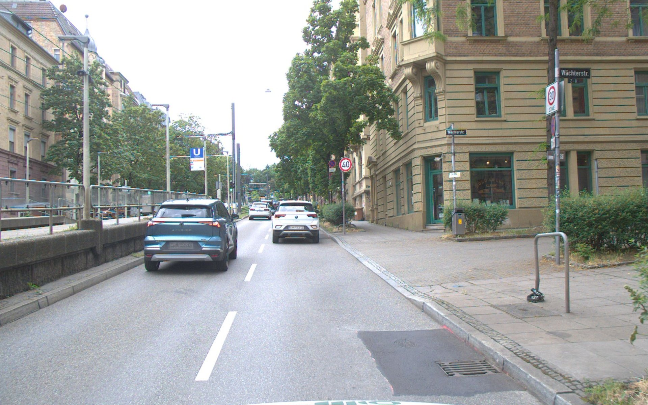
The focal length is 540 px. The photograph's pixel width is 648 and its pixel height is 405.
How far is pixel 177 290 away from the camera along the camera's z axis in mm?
9571

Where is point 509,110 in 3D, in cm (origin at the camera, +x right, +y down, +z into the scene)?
(766, -362, 2320)

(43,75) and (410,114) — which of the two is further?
(43,75)

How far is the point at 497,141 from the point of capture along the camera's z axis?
22.9 m

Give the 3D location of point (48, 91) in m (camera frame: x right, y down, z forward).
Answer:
(-25.71, -9.36, 49.84)

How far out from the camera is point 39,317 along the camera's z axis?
7258mm

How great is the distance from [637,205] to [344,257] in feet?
24.6

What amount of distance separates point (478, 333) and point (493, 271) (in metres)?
5.03

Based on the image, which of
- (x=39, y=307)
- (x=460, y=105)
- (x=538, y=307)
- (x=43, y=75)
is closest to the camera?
(x=538, y=307)

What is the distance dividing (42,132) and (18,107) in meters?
4.76

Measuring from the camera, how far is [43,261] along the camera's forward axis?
8.87 metres

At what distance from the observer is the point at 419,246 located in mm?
17103

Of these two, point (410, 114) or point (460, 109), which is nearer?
point (460, 109)

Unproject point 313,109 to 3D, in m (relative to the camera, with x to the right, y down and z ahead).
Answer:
(-0.78, -4.22, 27.02)

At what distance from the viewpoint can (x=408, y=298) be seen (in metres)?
8.87

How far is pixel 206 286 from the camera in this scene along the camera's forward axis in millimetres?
9940

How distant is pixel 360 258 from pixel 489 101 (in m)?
16.4

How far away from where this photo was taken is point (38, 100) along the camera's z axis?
51.3 meters

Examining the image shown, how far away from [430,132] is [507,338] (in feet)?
60.9

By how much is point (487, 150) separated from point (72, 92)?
132 feet

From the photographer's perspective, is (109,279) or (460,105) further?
(460,105)

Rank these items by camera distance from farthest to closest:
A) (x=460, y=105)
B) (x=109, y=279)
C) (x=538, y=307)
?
1. (x=460, y=105)
2. (x=109, y=279)
3. (x=538, y=307)

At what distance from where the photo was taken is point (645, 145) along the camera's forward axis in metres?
23.5
